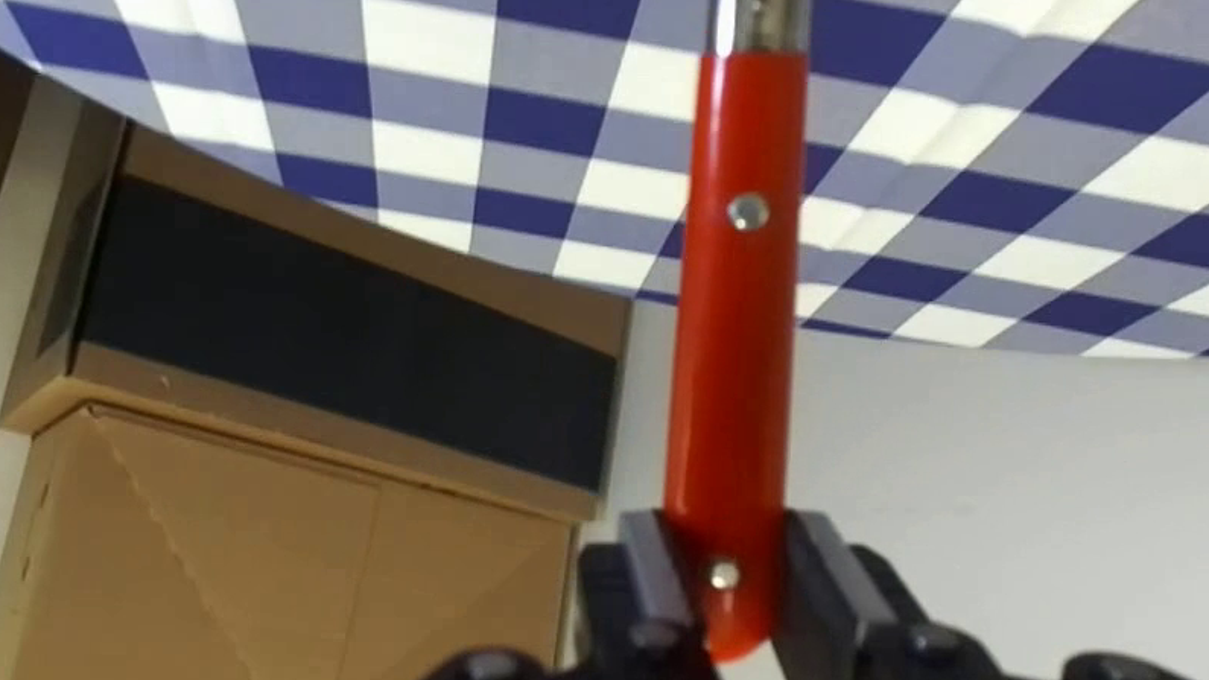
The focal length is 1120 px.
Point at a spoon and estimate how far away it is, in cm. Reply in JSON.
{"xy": [736, 309], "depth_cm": 15.3}
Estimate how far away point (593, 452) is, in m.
1.177
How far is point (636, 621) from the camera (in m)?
0.136
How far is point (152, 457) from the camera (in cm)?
96.9
